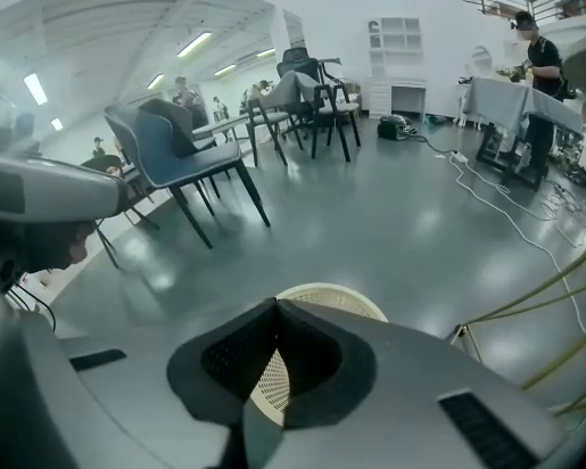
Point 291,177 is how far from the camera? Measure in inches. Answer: 54.3 in from the camera.
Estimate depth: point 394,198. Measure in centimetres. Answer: Looks like 99.0 cm.
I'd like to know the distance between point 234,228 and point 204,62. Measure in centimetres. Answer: Estimated: 597.7 cm.
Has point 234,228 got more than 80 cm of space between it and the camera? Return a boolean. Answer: true
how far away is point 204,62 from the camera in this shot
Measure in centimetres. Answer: Close to 322.1 cm.
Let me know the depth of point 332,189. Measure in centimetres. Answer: I'd say 115.8 cm.
